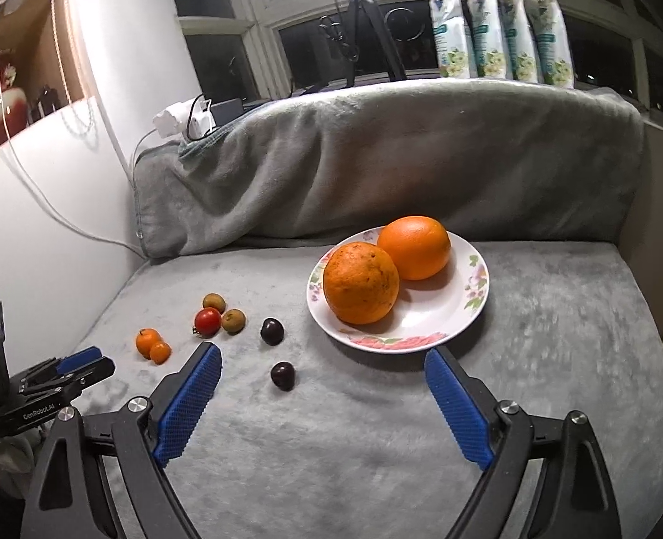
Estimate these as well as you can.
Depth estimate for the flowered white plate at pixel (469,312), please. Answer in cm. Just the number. 21.4
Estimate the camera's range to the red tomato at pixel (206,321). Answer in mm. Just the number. 293
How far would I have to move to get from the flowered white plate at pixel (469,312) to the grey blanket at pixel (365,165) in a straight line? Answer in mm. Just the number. 194
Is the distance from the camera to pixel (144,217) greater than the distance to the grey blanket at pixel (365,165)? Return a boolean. True
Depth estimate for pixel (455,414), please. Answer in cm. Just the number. 7.9
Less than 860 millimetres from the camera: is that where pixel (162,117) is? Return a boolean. True
